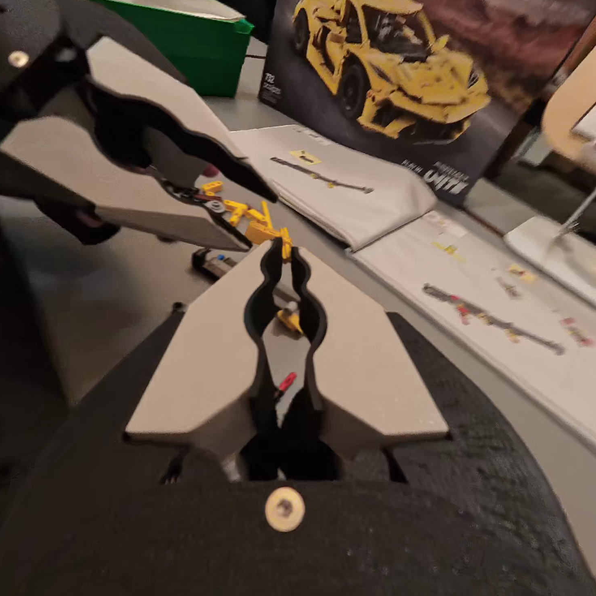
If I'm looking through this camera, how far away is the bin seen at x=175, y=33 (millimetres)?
414 mm
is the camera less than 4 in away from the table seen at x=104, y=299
Nope
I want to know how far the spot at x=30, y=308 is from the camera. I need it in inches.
7.4 in
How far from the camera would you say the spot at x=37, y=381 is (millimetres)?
157 mm
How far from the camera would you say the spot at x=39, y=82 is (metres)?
0.132 m
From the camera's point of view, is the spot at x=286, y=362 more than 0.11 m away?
Yep
